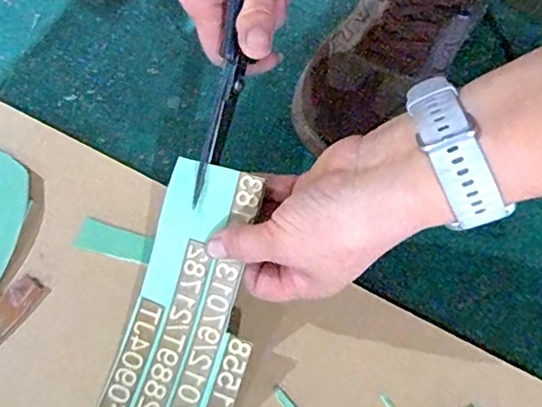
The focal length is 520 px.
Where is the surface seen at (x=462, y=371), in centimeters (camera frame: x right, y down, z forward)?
(11.6, 10.1, 33.9)

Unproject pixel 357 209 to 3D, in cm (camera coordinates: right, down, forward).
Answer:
(3.9, 0.2, 23.9)

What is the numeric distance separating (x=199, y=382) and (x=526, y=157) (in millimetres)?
209

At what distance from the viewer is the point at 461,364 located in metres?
0.341

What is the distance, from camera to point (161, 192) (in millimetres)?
374

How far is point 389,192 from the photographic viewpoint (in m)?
0.235

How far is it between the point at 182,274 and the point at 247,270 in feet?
0.127

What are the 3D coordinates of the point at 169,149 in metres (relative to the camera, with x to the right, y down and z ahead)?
(-0.078, -0.042, 0.399)

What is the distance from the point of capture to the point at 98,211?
0.364 metres

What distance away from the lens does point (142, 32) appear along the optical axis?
0.450m

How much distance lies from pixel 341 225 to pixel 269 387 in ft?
0.427

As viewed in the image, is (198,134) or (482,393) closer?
(482,393)

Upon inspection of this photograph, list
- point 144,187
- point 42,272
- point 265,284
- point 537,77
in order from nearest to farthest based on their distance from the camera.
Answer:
point 537,77
point 265,284
point 42,272
point 144,187

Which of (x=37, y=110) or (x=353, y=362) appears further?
(x=37, y=110)

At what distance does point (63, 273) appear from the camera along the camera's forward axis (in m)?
0.342

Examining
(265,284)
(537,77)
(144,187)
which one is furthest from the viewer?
(144,187)

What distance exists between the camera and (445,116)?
0.759 ft

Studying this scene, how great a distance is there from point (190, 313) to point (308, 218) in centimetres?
10.7

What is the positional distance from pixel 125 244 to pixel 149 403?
3.99 inches

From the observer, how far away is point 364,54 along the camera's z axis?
0.395 meters

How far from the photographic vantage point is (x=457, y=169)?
22.6 cm

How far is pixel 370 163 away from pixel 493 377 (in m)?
0.175

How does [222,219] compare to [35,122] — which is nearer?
[222,219]
